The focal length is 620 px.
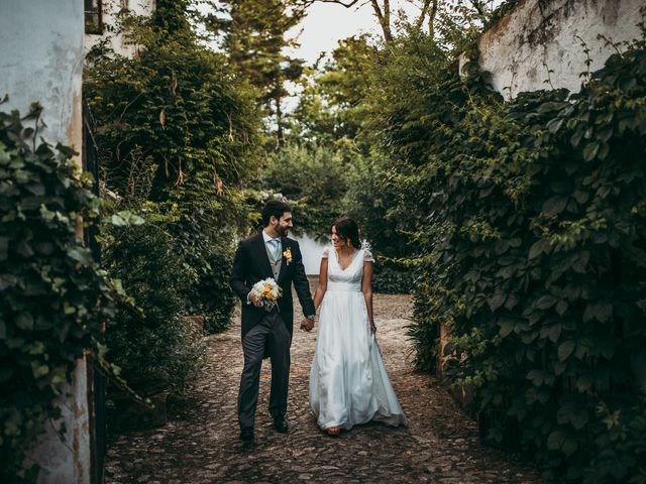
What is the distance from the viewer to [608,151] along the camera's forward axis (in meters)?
3.73

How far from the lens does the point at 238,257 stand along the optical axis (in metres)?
6.15

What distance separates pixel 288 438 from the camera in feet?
19.3

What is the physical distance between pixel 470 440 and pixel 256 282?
2.49 m

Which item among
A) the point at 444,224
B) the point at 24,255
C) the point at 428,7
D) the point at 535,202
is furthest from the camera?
the point at 428,7

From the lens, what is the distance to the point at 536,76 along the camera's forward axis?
5.35 metres

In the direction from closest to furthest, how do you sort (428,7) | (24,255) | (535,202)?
(24,255) → (535,202) → (428,7)

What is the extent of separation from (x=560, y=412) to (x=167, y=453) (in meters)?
3.29

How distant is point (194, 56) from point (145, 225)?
16.5ft

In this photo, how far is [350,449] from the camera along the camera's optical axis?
5555 millimetres

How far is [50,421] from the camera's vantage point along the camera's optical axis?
3.36m

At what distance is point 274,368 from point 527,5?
13.5 ft

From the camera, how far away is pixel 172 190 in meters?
10.2

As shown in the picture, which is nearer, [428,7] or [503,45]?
[503,45]

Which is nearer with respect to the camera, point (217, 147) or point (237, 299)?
point (217, 147)

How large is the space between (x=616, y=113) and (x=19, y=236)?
340 centimetres

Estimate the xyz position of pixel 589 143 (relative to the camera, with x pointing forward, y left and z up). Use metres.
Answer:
(3.85, -1.66, 0.61)

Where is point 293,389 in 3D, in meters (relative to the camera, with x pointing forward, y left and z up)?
(7.86, 0.38, -1.88)

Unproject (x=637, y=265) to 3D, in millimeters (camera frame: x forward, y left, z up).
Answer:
(3854, -1958, -148)

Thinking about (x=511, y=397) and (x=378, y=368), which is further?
(x=378, y=368)

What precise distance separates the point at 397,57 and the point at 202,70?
4.51 meters

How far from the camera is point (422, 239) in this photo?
21.2 feet

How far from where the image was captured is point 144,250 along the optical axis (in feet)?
21.1
